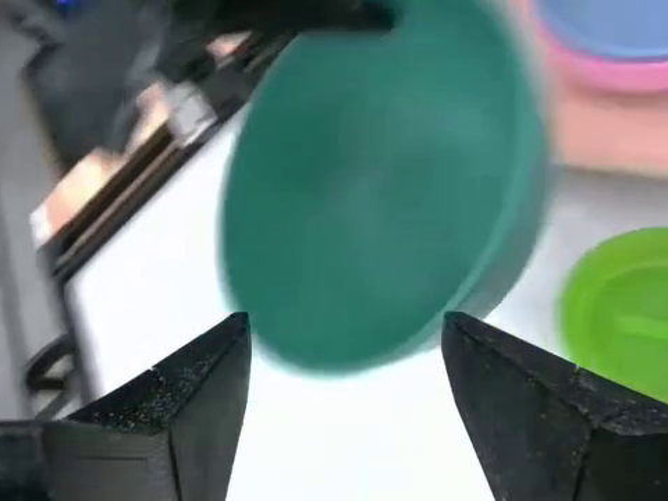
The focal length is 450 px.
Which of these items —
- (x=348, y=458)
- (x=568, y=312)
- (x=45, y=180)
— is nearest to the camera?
(x=568, y=312)

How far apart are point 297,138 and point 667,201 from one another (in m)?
0.29

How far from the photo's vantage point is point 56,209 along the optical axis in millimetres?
715

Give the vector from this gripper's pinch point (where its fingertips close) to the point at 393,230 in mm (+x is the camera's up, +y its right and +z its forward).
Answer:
(30, 25, 108)

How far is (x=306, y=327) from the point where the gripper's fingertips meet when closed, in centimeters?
10.2

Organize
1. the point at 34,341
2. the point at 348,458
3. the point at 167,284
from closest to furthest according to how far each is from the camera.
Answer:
the point at 348,458
the point at 167,284
the point at 34,341

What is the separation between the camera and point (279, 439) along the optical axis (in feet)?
1.41

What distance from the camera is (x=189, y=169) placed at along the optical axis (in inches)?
23.93

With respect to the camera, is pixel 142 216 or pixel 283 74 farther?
pixel 142 216

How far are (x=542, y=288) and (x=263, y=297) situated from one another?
24.7 centimetres

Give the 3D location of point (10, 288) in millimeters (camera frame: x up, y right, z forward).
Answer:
(-211, -1786, 2360)

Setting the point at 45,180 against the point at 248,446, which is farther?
the point at 45,180

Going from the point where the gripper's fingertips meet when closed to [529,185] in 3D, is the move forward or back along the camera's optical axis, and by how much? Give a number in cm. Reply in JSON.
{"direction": "forward", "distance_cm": 3.5}

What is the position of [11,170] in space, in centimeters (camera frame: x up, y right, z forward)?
(51.7, -207.5, 276.2)

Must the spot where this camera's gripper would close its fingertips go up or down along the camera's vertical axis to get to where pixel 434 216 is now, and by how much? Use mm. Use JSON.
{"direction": "up", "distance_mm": 35}

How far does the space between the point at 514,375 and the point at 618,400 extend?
0.050 ft

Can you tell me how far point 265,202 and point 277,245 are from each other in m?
0.03

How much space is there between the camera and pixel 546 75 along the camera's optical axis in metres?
0.37

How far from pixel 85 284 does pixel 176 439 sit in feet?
2.20

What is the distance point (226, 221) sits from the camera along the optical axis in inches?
9.39

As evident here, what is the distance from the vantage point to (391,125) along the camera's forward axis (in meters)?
0.23

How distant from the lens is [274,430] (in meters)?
0.43

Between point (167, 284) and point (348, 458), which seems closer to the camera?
point (348, 458)

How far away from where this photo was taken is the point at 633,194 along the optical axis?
14.14 inches

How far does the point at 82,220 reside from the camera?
665mm

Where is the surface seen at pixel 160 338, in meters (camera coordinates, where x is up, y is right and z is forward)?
(-0.108, -0.212, 0.537)

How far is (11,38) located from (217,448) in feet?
14.93
